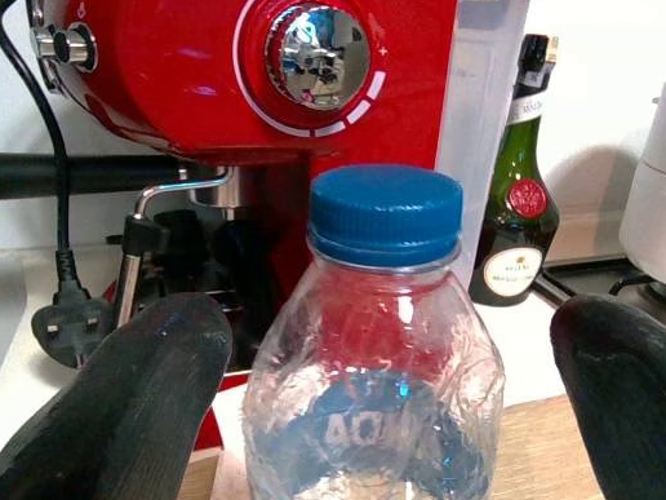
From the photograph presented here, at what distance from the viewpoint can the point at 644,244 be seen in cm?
45.5

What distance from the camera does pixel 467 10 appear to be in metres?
0.26

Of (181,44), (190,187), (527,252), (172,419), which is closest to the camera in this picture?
(172,419)

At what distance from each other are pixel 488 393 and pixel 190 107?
16.6 centimetres

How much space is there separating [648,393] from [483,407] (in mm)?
50

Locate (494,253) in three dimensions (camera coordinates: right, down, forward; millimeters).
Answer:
(139, 4, 449)

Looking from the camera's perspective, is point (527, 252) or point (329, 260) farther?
point (527, 252)

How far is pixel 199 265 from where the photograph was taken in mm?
407

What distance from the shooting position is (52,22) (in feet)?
0.75

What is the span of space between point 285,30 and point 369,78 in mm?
48

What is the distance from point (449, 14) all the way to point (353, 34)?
55mm

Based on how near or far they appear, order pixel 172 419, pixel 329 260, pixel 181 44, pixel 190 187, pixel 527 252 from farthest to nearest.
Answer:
pixel 527 252, pixel 190 187, pixel 181 44, pixel 329 260, pixel 172 419

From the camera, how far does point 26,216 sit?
42.9 centimetres

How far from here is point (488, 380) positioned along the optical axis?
4.68 inches

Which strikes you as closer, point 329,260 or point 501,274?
point 329,260

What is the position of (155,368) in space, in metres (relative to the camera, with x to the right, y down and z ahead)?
(-0.024, 0.016, 0.071)

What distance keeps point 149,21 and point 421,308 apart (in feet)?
0.53

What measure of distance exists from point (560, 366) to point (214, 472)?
9.95 inches

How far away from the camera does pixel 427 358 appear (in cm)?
11.2

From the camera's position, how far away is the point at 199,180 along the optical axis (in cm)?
29.5

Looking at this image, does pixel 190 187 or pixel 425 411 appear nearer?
pixel 425 411

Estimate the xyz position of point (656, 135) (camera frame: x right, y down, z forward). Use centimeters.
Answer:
(27.6, -9.8, 44.5)

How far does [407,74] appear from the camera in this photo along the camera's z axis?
25.0 centimetres
